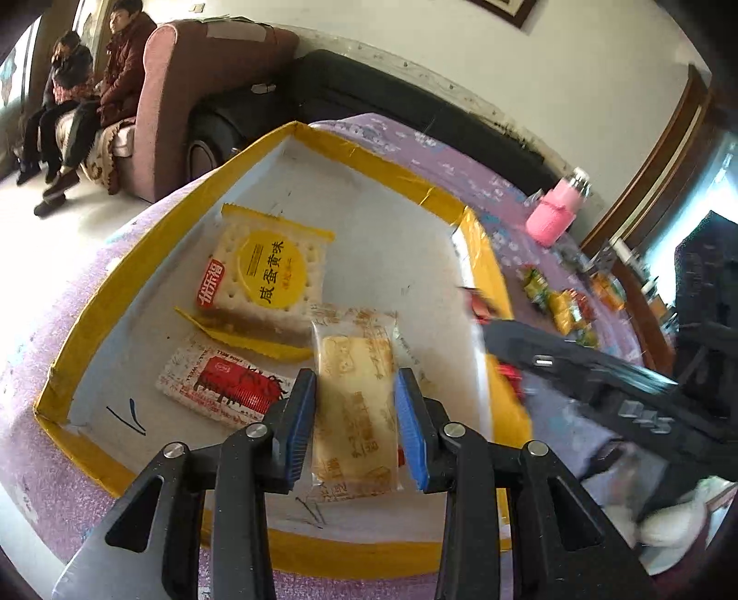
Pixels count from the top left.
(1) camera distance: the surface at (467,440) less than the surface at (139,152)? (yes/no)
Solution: Yes.
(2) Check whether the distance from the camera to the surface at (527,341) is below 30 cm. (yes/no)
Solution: Yes.
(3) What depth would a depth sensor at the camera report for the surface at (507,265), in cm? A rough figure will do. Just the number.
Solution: 35
